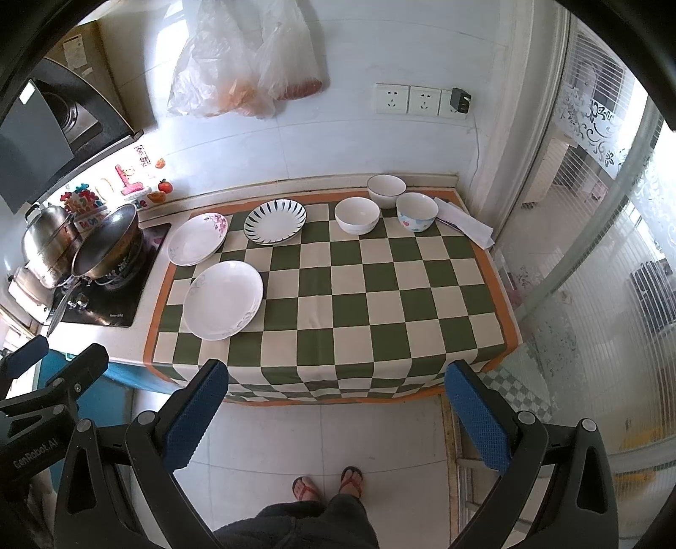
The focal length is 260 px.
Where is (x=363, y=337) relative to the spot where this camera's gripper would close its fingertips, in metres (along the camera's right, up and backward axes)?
(0.054, -0.074, -0.410)

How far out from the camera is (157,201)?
0.786 m

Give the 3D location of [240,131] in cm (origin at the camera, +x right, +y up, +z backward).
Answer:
(-28.2, 44.3, -62.9)

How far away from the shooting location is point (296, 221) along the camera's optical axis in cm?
73.7

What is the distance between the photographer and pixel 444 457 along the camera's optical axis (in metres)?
0.994

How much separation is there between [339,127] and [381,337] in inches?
22.55

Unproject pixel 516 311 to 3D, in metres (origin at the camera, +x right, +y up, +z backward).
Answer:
(0.558, -0.084, -0.674)

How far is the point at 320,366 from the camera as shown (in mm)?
509

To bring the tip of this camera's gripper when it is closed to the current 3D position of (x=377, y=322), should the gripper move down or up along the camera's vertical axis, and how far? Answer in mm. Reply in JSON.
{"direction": "down", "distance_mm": 44}

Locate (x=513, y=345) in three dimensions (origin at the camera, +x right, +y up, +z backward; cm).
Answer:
(41.4, -14.2, -50.1)

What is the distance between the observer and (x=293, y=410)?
117.9 cm

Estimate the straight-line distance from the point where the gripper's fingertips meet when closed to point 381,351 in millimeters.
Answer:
413

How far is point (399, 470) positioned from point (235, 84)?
1517 millimetres

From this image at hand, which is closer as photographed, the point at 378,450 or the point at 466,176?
the point at 466,176

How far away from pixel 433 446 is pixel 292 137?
1400 mm

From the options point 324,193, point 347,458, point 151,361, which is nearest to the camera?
point 151,361

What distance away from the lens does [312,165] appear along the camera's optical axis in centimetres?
75.4

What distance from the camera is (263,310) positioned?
586 mm

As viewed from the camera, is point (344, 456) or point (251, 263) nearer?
point (251, 263)

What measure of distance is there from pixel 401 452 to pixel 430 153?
1.253m

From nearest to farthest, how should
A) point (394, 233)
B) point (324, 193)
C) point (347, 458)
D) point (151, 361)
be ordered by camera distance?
point (151, 361)
point (394, 233)
point (324, 193)
point (347, 458)

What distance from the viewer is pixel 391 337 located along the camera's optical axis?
1.757 feet

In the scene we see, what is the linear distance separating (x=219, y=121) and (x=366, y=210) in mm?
509

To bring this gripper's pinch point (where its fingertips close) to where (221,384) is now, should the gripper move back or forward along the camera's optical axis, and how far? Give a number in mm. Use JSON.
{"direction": "back", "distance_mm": 26}

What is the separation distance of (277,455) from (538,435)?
1312 millimetres

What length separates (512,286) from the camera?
693 mm

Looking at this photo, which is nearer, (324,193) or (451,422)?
(324,193)
